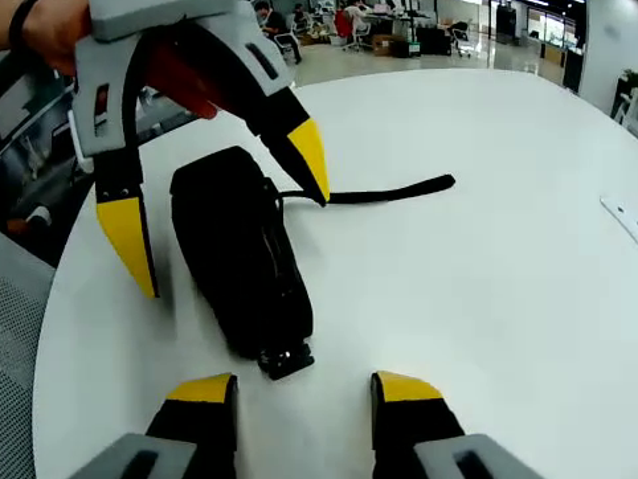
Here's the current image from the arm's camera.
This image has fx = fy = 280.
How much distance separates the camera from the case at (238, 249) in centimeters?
As far as I can tell, the case at (238, 249) is 10.7 centimetres from the camera.
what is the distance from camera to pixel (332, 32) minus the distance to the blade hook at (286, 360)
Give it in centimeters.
The depth of pixel (332, 32) exceeds that of the blade hook at (286, 360) by 412.2 centimetres.
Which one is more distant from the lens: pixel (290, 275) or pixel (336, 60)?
Comparing pixel (290, 275) with pixel (336, 60), the object at greater depth is pixel (336, 60).
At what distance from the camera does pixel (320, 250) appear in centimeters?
The depth at pixel (320, 250) is 18.8 centimetres.
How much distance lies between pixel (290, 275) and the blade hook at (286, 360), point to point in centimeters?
The distance from pixel (290, 275) to the blade hook at (286, 360) is 4.4 centimetres.
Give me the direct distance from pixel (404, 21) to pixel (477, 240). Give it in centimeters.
Taking depth into account, pixel (404, 21) and pixel (477, 240) are 498.3 centimetres apart.
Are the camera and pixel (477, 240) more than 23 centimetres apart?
No
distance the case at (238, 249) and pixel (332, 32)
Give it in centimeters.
The estimated distance from pixel (332, 32) to the case at (238, 249) is 571.2 centimetres.
